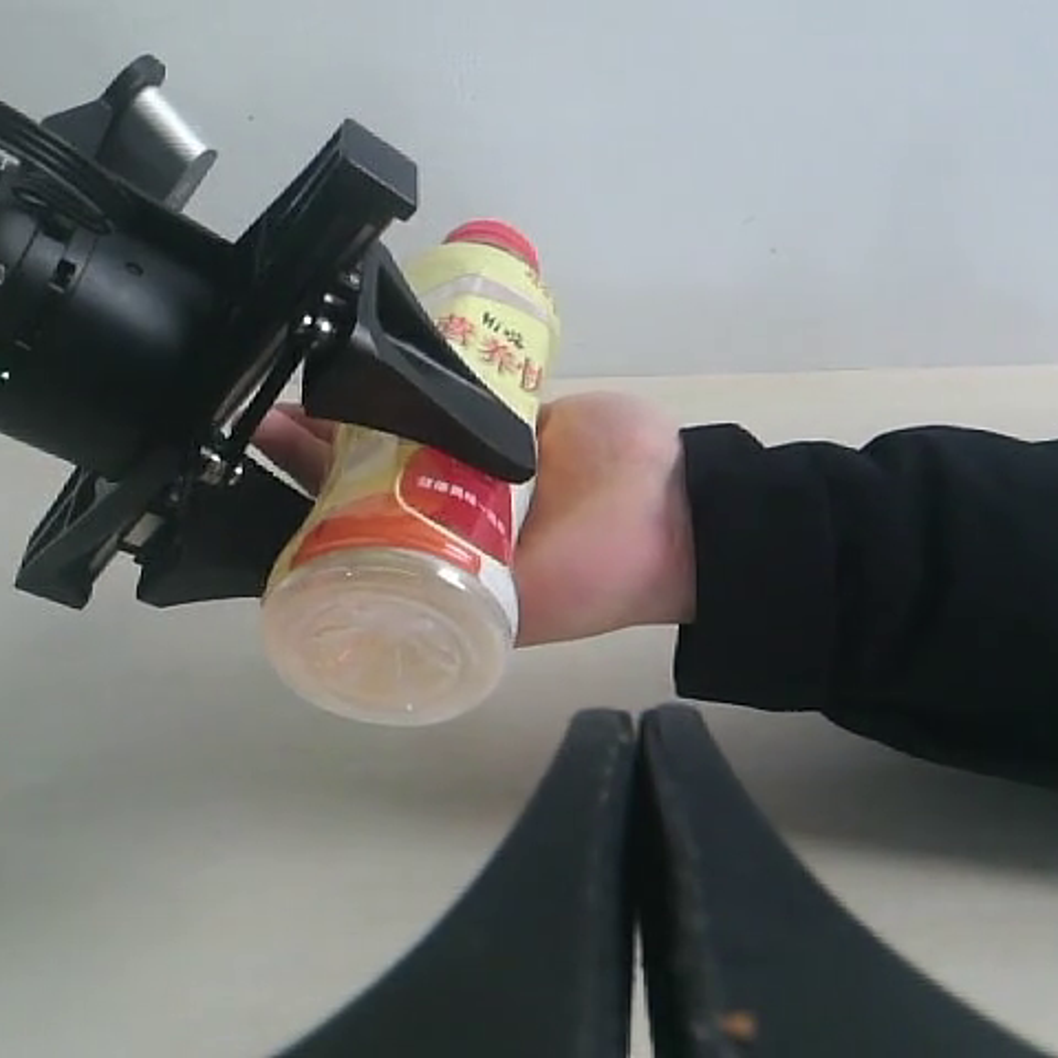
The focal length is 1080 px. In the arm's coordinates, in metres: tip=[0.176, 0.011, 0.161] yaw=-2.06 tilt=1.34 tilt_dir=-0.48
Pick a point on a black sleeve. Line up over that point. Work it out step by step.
Black sleeve: at (979, 598)
Where the gripper would land: below the picture
Gap right in the picture ≈ 0.101 m
Gap up in the picture ≈ 0.163 m
Picture right, in the arm's axes = (cos(yaw), sin(yaw)) = (cos(-2.06), sin(-2.06)) = (-0.470, -0.883)
Picture up, in the arm's axes = (-sin(yaw), cos(yaw)) = (0.883, -0.470)
Move = gap right · picture right + gap up · picture up = 0.101 · (-0.470, -0.883) + 0.163 · (0.883, -0.470) = (0.096, -0.166) m
Target = tip + move = (0.176, 0.011) + (0.096, -0.166) = (0.272, -0.155) m
Distance to move = √(0.096² + (-0.166)²) = 0.192 m
Lined up to begin with (within 0.02 m)? 0.192 ≥ 0.02, so no
